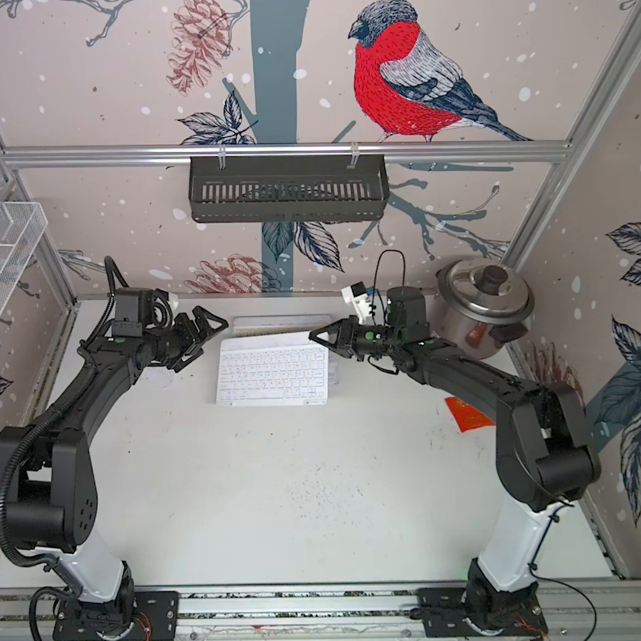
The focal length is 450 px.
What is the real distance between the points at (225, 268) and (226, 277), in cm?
2.8
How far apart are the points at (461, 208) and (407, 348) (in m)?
0.528
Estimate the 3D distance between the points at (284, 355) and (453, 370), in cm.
35.1
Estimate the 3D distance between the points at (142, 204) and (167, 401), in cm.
47.3
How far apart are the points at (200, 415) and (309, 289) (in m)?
0.494
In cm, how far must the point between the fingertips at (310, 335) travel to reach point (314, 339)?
1.8
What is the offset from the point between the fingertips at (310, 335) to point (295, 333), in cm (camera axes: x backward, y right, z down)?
-0.2, -3.1, -0.5
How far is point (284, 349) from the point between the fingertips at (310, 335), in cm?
6.0
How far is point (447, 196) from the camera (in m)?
1.055
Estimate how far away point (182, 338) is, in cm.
80.2
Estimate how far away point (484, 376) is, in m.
0.605
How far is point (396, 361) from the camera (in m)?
0.758
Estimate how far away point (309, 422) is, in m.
0.989
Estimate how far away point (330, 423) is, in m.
0.990
